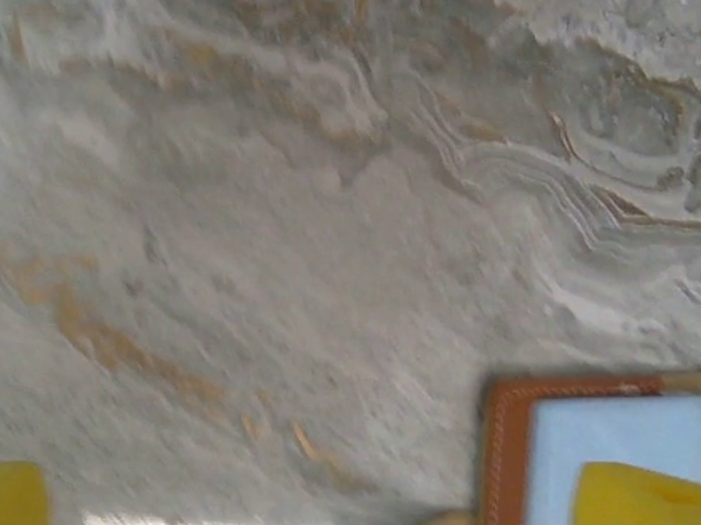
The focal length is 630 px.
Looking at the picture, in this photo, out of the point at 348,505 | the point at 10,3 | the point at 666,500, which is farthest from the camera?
the point at 348,505

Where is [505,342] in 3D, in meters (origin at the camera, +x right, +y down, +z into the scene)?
(0.046, 0.024, 0.191)

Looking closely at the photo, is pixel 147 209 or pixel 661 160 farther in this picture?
pixel 661 160

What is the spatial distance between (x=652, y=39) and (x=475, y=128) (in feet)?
0.208

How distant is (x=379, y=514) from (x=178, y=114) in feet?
0.419

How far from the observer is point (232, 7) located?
16.2 centimetres

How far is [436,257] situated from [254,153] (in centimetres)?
6.0

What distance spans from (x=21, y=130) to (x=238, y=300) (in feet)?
0.232

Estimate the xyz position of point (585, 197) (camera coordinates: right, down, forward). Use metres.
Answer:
(0.070, -0.020, 0.194)

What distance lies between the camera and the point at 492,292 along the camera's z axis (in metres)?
0.188

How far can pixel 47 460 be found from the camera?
16.0 centimetres

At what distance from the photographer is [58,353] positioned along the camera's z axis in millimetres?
158

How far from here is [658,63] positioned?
0.196 m

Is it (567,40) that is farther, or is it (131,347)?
(567,40)

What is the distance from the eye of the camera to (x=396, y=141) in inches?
6.97

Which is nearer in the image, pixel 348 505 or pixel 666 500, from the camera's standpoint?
pixel 666 500

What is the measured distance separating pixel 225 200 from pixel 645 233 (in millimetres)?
129

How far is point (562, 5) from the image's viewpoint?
18.6 centimetres

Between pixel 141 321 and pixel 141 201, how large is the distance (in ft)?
0.104

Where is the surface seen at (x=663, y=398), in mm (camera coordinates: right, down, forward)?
(96, 42, 200)

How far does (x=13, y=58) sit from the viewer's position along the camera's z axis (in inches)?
5.89

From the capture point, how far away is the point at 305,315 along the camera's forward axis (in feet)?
0.572

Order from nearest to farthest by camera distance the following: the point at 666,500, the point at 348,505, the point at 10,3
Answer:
the point at 666,500 → the point at 10,3 → the point at 348,505
